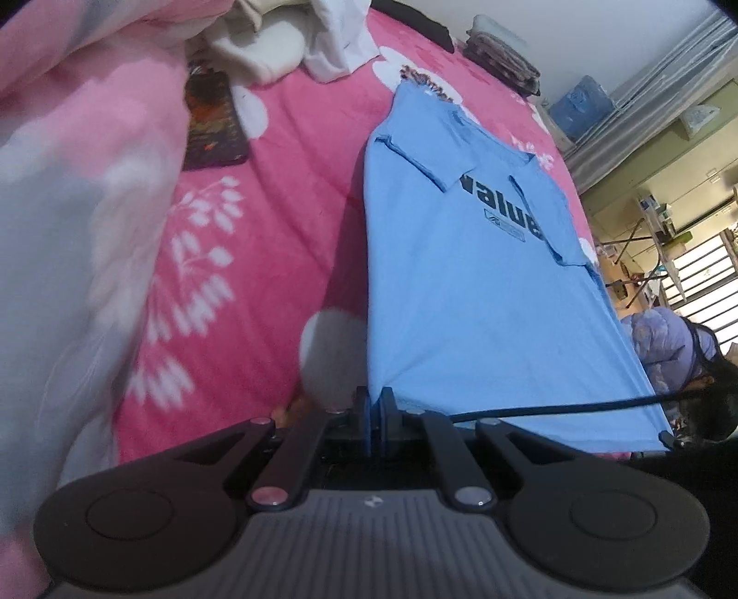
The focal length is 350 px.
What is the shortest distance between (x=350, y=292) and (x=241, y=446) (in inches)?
8.88

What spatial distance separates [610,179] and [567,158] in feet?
1.055

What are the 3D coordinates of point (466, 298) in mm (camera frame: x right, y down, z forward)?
(84, -18, 297)

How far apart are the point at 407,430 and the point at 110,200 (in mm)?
164

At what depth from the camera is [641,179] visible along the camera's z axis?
1.511 metres

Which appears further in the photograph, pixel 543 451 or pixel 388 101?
pixel 388 101

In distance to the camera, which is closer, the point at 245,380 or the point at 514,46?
the point at 245,380

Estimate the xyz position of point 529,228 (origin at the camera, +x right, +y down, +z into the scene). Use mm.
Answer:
(220, -125, 433)

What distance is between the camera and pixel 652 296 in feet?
7.050

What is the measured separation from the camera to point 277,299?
0.261 m

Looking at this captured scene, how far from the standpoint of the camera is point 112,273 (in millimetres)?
135

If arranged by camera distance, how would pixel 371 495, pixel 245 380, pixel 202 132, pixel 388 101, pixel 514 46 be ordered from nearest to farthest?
1. pixel 371 495
2. pixel 245 380
3. pixel 202 132
4. pixel 388 101
5. pixel 514 46

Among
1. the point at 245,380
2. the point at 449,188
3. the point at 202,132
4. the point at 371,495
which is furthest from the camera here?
the point at 449,188

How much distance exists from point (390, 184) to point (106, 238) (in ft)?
0.837

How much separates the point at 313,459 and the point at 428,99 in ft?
1.885

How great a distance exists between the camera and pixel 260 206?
0.283m

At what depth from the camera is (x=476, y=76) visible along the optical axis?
74.0cm

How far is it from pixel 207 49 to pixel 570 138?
2.029 m

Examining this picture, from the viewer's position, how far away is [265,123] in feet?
1.039

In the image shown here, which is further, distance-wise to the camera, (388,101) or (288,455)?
(388,101)

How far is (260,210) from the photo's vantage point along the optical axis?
28.1 centimetres

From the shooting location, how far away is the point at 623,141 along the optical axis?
1.346 m

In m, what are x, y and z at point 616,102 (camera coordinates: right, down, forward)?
(1.425, -1.255, 1.322)
